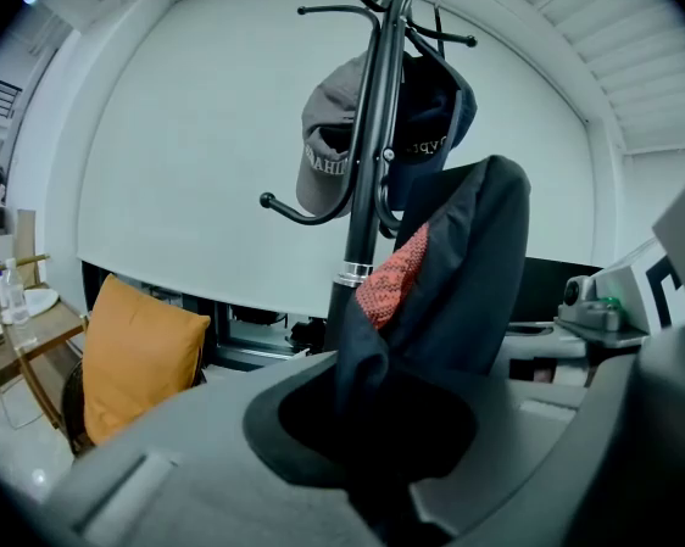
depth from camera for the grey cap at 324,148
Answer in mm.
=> around 195 millimeters
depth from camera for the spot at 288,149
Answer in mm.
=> around 489 millimeters
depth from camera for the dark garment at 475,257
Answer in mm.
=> around 88 millimeters
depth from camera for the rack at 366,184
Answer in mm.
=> around 166 millimeters
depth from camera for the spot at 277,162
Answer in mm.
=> around 495 millimeters
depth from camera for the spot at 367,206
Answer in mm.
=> around 172 millimeters
